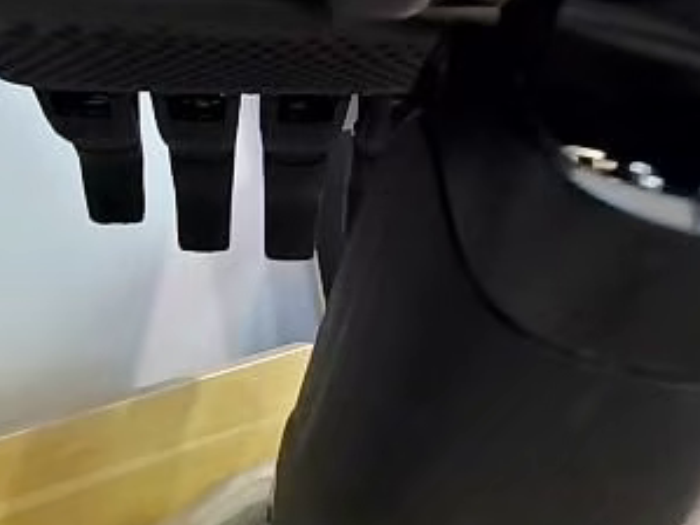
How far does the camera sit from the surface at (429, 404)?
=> About 2.6 inches.
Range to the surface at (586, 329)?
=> About 2.3 inches.
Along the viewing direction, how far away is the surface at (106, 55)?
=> About 3.0 inches.
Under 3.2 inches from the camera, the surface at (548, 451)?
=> Yes.
